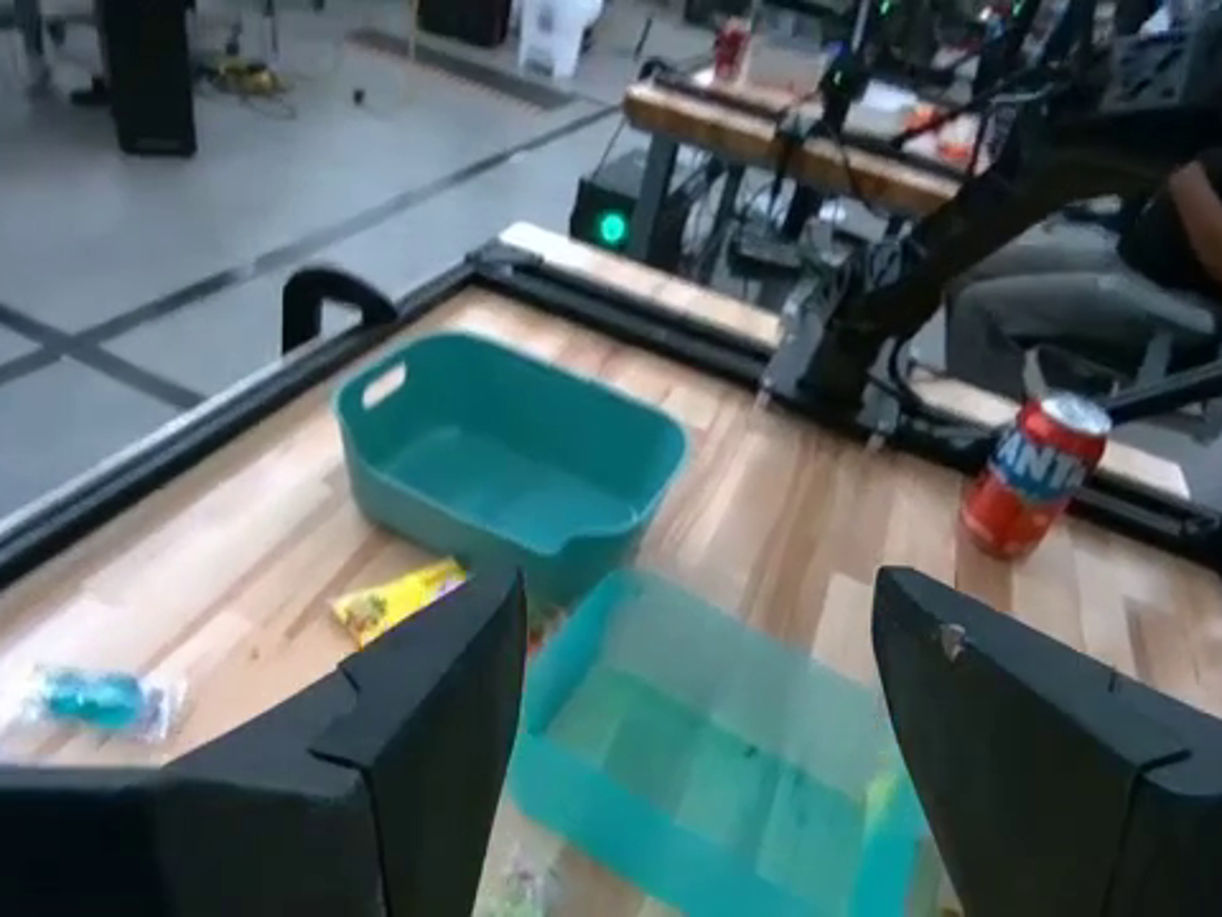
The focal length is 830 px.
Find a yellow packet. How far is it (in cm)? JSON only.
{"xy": [370, 610], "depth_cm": 45.5}
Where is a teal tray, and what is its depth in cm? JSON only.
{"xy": [512, 462], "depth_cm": 60.3}
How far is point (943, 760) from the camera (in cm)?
8.7
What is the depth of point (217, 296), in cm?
237.8
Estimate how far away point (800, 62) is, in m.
2.022
